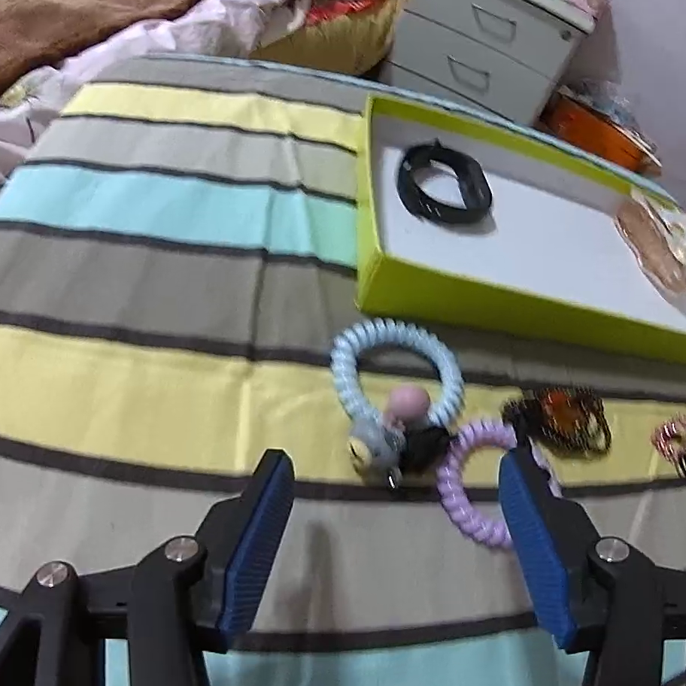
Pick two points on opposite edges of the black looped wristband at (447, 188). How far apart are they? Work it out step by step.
True span ≈ 5.6 cm
Edge pixels: (400, 165), (490, 209)
Span in the image = √((490 − 400)² + (209 − 165)²) = 100 px
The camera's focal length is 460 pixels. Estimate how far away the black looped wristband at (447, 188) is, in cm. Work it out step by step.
Distance = focal length × true span / span in the image = 460 × 5.6 / 100 = 25.8 cm
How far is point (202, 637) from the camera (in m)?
0.06
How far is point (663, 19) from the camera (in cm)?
93.5
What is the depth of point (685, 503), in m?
0.20
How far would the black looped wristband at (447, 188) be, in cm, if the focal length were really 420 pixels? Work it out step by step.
Distance = focal length × true span / span in the image = 420 × 5.6 / 100 = 23.5 cm
